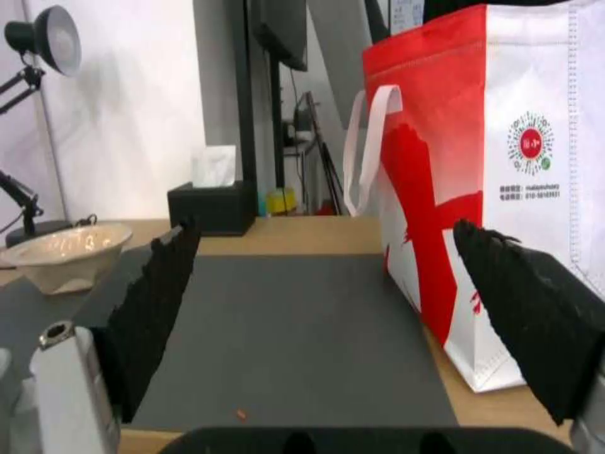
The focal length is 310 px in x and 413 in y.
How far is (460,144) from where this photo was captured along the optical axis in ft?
0.999

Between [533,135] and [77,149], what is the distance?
1183 millimetres

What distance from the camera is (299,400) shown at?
0.328 metres

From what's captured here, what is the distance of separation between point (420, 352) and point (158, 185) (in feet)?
2.875

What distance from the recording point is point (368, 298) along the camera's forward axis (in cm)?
49.4

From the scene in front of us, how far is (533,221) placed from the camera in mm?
297

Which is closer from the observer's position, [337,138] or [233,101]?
[233,101]

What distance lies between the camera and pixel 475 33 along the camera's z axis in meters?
0.286

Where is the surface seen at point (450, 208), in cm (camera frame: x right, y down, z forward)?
(15.3, -1.6, 31.8)

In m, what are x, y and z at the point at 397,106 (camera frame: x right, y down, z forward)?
(0.108, -0.104, 0.348)

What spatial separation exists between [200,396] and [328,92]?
2773 millimetres

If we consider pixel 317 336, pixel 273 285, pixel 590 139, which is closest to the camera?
pixel 590 139

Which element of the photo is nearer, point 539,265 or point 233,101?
point 539,265

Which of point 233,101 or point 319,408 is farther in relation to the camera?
point 233,101

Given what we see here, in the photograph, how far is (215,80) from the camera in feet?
3.219

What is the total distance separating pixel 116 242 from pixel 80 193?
22.08 inches

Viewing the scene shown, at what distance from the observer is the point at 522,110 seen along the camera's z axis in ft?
0.956

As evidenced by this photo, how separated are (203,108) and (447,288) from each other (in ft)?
2.658

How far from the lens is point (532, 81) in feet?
0.955

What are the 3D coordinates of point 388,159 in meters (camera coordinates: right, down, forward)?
(0.108, -0.066, 0.388)

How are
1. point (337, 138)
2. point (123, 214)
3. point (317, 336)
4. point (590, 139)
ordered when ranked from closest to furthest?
point (590, 139), point (317, 336), point (123, 214), point (337, 138)

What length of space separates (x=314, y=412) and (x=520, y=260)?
26.7cm

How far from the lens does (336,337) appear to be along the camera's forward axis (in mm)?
417
